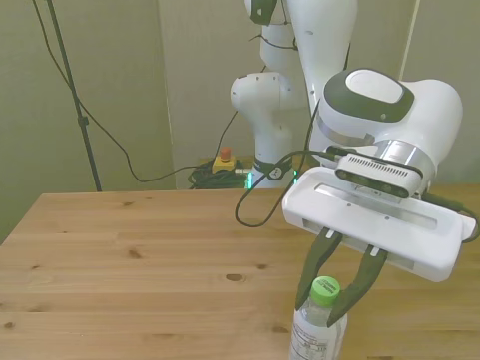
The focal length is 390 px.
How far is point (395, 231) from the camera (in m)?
0.417
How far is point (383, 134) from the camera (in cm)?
47.3
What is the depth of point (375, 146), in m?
0.471
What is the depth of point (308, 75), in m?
0.652
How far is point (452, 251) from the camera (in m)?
0.386
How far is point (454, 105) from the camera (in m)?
0.477
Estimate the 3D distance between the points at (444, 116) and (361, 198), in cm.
14.3
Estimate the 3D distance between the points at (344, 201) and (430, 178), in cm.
9.9
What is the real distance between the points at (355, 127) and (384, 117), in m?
0.035
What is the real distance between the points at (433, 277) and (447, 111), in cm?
20.9
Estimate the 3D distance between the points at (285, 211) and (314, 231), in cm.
4.3
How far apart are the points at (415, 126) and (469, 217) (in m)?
0.123
